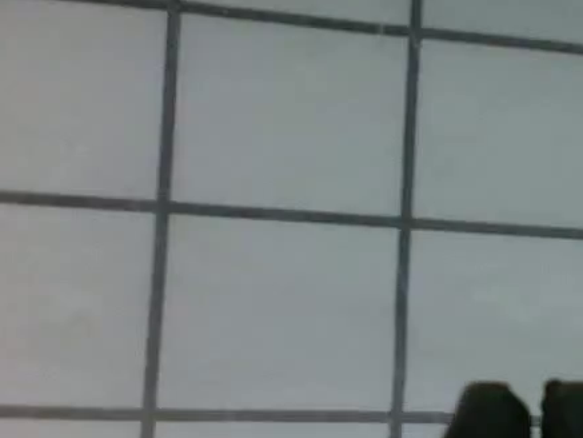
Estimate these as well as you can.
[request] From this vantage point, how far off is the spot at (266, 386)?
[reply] 24.3 cm.
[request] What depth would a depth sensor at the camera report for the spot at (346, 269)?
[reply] 24.5 cm.
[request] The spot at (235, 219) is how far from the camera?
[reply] 24.3 cm.
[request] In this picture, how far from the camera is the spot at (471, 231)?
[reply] 24.7 cm.
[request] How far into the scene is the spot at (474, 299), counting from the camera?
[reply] 24.7 cm.
